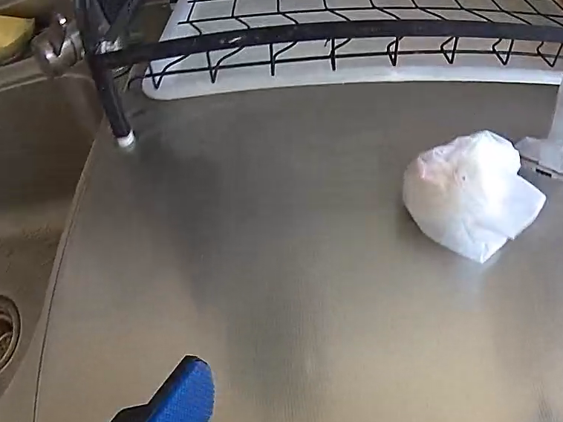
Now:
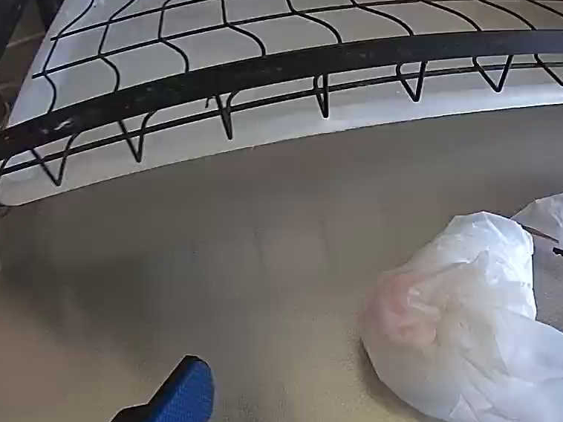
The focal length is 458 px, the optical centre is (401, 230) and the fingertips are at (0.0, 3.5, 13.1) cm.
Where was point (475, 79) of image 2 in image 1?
[492, 58]
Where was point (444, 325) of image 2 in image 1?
[454, 175]
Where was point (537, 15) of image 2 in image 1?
[544, 24]
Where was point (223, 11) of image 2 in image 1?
[324, 1]
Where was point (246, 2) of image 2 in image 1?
out of view
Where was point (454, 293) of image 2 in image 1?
[462, 156]
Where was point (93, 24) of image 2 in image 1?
out of view
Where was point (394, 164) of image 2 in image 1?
[435, 109]
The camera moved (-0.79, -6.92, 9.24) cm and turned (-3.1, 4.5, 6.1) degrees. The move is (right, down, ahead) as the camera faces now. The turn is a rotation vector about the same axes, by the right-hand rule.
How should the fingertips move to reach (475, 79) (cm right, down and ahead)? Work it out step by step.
Same point in image 1: (492, 58)
Lens distortion: too large to triangulate
Depth by eye ≈ 20.1 cm
Right of the camera ≈ 3.4 cm
Down from the camera ≈ -6.9 cm
Offset = (right, down, depth) - fingertips = (3.4, -6.9, 20.1) - (0.0, 3.5, 13.1) = (3.4, -10.4, 7.0) cm
Between the fingers? no
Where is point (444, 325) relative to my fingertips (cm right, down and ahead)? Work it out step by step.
Same point in image 1: (454, 175)
Lens distortion: small
Corrected for the turn = (454, 175) rotated by (3.1, -4.5, -6.1) degrees = (411, 147)
Disparity in y = 147 - 325 = -178 px
Pixels from centre = 147 - 230 = -83 px
Depth = (focal length · move down - pixels from centre · move ahead) / disparity = (458 · (-6.92) - (-83) · 9.24) / (-178) = (-3169.36 - (-766.92)) / (-178) = -2402.44 / (-178) = 13.5 cm
Right of the camera = (x - centre x) · depth / focal length = (444 - 401) · 13.5 / 458 = 1.3 cm
Down from the camera = (y - centre y) · depth / focal length = (325 - 230) · 13.5 / 458 = 2.8 cm
Offset = (right, down, depth) - fingertips = (1.3, 2.8, 13.5) - (0.0, 3.5, 13.1) = (1.3, -0.7, 0.4) cm
Between the fingers? maybe
